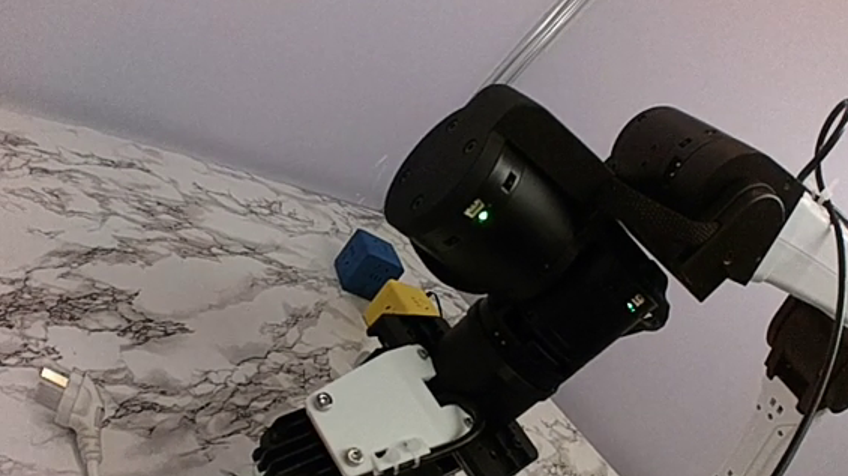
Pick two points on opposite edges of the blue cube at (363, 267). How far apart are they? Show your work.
True size ≈ 7.9 cm
Edge pixels: (343, 288), (388, 243)
Size in the image = √((388 - 343)² + (288 - 243)²) = 64 px
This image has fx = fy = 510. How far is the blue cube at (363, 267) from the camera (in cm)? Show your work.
Depth = focal length × true size / size in the image = 510 × 7.9 / 64 = 63.0 cm
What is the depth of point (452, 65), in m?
0.819
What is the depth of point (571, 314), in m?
0.219
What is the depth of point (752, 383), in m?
0.709
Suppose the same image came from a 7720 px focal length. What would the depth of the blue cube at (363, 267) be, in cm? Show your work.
Depth = focal length × true size / size in the image = 7720 × 7.9 / 64 = 952.9 cm
